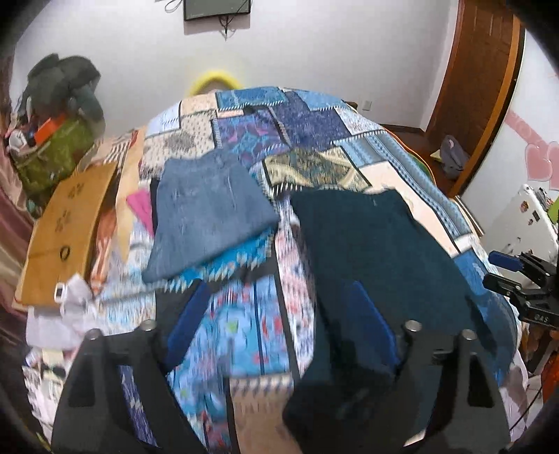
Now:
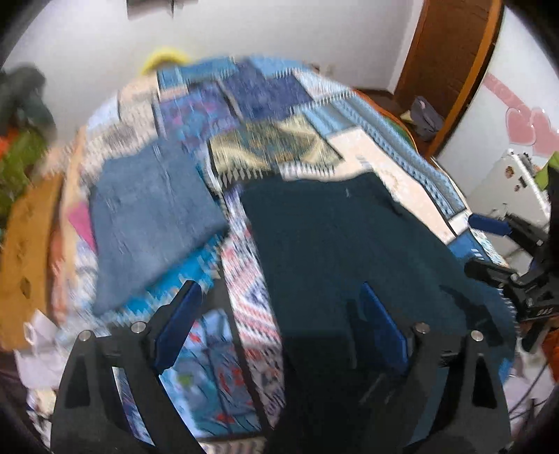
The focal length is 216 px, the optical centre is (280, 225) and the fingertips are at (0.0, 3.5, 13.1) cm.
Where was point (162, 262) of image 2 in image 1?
[222, 243]
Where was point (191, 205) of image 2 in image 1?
[251, 203]
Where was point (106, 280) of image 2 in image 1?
[160, 254]
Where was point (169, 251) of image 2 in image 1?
[229, 235]
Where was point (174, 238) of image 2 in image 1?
[234, 226]
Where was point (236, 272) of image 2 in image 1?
[284, 252]
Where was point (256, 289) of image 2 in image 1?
[298, 266]
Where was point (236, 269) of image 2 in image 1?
[284, 250]
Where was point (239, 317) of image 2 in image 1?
[284, 282]
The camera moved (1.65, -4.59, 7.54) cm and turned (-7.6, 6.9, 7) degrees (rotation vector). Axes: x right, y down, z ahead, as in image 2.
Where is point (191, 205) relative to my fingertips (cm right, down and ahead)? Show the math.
Same point in image 1: (251, 203)
Lens distortion: too large to triangulate
Depth ≈ 24.9 cm
Right of the camera ≈ -10.9 cm
Down from the camera ≈ -2.4 cm
Offset = (right, down, depth) - fingertips = (-10.9, -2.4, 24.9) - (0.0, 3.5, 13.1) = (-10.9, -5.9, 11.8) cm
Would the fingertips close on that exact spot? no
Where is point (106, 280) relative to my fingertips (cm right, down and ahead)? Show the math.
Same point in image 1: (160, 254)
Lens distortion: too large to triangulate
Depth ≈ 21.7 cm
Right of the camera ≈ -24.2 cm
Down from the camera ≈ 7.7 cm
Offset = (right, down, depth) - fingertips = (-24.2, 7.7, 21.7) - (0.0, 3.5, 13.1) = (-24.2, 4.2, 8.6) cm
Would the fingertips close on that exact spot? no
